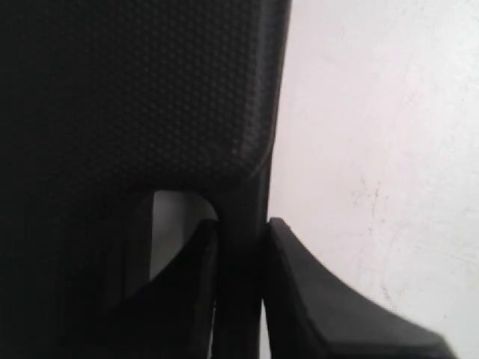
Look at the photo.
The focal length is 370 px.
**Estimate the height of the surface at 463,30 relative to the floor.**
It's 0.0 cm up.

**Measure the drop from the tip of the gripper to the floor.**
I'd estimate 1.9 cm.

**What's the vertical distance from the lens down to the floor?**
It's 13.2 cm up.

